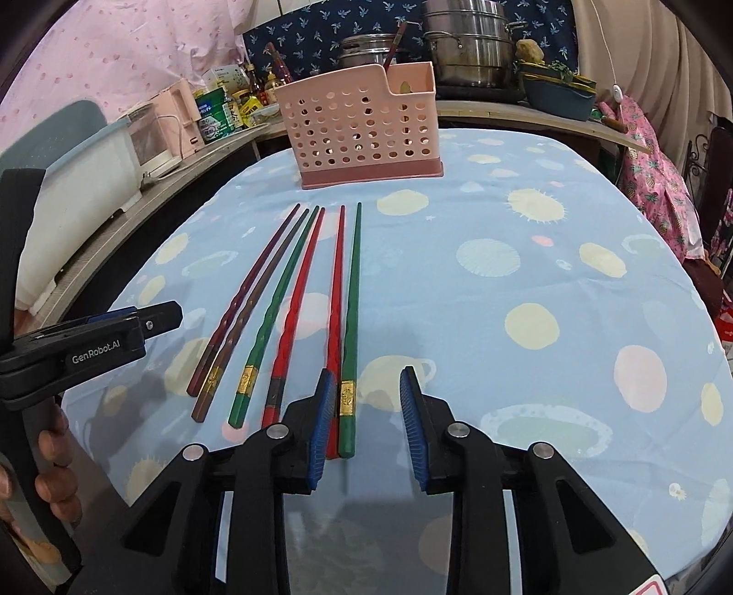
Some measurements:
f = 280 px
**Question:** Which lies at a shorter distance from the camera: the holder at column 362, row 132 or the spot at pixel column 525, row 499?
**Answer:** Comparing the holder at column 362, row 132 and the spot at pixel column 525, row 499, the smaller distance from the camera belongs to the spot at pixel column 525, row 499.

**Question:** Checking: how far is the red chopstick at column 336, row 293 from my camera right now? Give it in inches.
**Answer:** From the viewpoint of this photo, the red chopstick at column 336, row 293 is 7.8 in away.

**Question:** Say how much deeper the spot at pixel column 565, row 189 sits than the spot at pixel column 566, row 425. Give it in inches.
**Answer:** Depth-wise, the spot at pixel column 565, row 189 exceeds the spot at pixel column 566, row 425 by 5.9 in.

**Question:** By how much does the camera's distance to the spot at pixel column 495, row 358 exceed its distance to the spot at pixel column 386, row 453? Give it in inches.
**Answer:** The difference in camera distance, the spot at pixel column 495, row 358 minus the spot at pixel column 386, row 453, is 0.9 in.

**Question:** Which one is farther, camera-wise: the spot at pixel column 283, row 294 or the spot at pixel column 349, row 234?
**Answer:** As for the spot at pixel column 283, row 294 and the spot at pixel column 349, row 234, the farther away is the spot at pixel column 349, row 234.

